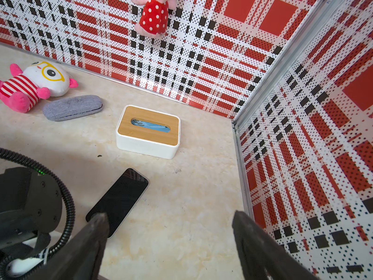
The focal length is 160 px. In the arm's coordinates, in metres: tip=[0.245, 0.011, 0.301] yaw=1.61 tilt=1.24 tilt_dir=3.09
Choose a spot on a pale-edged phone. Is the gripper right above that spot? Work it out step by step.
Pale-edged phone: pixel (119, 201)
Where the gripper would land: (131, 275)
Gap right in the picture ≈ -0.050 m
Gap up in the picture ≈ 0.122 m
Picture right, in the arm's axes = (cos(yaw), sin(yaw)) = (cos(1.61), sin(1.61)) = (-0.039, 0.999)
Picture up, in the arm's axes = (-sin(yaw), cos(yaw)) = (-0.999, -0.039)
Move = gap right × picture right + gap up × picture up = -0.050 × (-0.039, 0.999) + 0.122 × (-0.999, -0.039) = (-0.120, -0.055) m
Target = tip + move = (0.245, 0.011) + (-0.120, -0.055) = (0.125, -0.044) m
Length of the move = √((-0.120)² + (-0.055)²) = 0.132 m
Lined up (within 0.02 m)? 0.132 ≥ 0.02, so no
